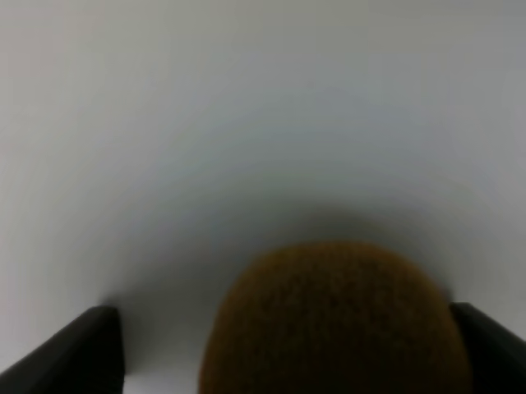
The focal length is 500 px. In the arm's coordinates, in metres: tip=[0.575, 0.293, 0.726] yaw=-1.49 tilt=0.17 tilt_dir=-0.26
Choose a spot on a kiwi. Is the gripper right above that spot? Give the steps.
Kiwi: pixel (329, 328)
Spot straight below the gripper: (281, 321)
Offset right in the image ≈ 0.008 m
Offset up in the image ≈ 0.011 m
Image right, in the arm's axes = (cos(yaw), sin(yaw)) = (cos(-1.49), sin(-1.49)) = (0.081, -0.997)
Image up, in the arm's axes = (-sin(yaw), cos(yaw)) = (0.997, 0.081)
Move = offset right × image right + offset up × image up = 0.008 × (0.081, -0.997) + 0.011 × (0.997, 0.081) = (0.012, -0.007) m
Target = tip + move = (0.575, 0.293) + (0.012, -0.007) = (0.587, 0.286) m
Length of the move = √(0.012² + (-0.007)²) = 0.014 m
Lined up (within 0.02 m)? 0.014 < 0.02, so yes
